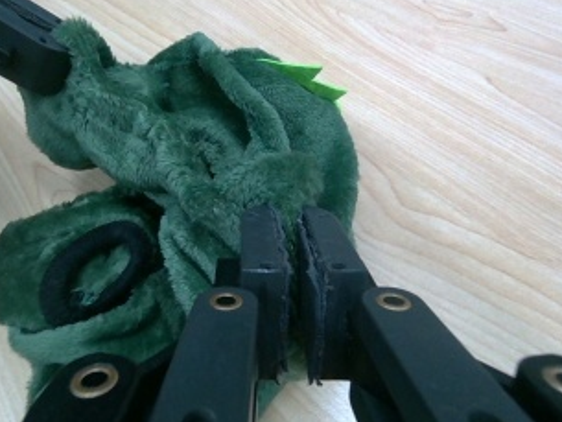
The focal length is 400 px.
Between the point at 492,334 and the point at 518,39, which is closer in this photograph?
the point at 492,334

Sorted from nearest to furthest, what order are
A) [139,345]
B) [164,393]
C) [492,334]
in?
[164,393] → [139,345] → [492,334]

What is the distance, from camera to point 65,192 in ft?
0.71

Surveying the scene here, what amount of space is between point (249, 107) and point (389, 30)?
200mm

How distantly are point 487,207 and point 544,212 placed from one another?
0.02m

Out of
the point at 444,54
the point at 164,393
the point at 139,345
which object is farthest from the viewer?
the point at 444,54

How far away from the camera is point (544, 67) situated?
0.25 metres

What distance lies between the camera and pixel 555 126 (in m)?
0.22

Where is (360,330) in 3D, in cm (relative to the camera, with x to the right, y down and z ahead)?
(1.4, 2.2, 7.3)

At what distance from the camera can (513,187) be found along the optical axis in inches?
7.98

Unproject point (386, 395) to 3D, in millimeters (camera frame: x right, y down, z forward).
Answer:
(16, 29, 65)

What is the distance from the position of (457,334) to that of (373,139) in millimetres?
109

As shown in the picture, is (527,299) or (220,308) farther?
(527,299)

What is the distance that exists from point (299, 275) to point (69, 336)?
0.272ft

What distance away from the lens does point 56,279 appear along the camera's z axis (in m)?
0.14

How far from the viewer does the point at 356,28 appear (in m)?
0.28

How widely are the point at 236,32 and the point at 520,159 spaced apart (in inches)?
7.95

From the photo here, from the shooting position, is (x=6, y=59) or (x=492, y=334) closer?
(x=6, y=59)

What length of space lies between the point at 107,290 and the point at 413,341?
0.12 meters

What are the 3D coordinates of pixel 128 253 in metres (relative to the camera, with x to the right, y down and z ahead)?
(-0.062, 0.017, 0.156)

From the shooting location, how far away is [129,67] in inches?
6.36

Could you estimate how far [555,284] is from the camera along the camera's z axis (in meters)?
0.17

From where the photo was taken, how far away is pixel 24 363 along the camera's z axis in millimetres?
165
